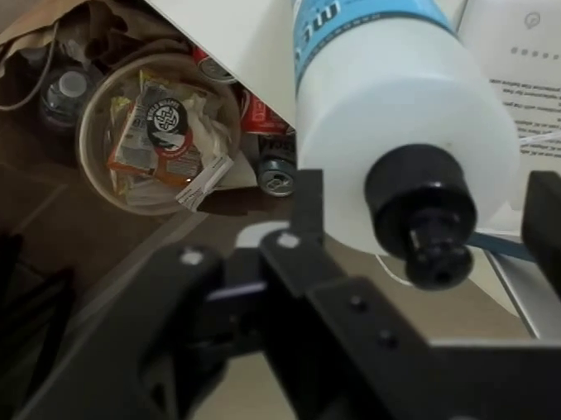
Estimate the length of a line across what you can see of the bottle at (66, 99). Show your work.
Physical size ≈ 4.8 cm
Edge pixels: (43, 89), (83, 107)
Size in pixels = sqrt((83 - 43)^2 + (107 - 89)^2) = 44 px
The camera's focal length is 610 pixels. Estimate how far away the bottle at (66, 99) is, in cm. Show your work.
Depth = focal length * physical size / size in pixels = 610 * 4.8 / 44 = 66.5 cm
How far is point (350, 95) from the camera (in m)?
0.16
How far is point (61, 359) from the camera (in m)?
1.25
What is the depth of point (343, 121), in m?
0.16
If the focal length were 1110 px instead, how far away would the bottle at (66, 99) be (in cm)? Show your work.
Depth = focal length * physical size / size in pixels = 1110 * 4.8 / 44 = 121.1 cm
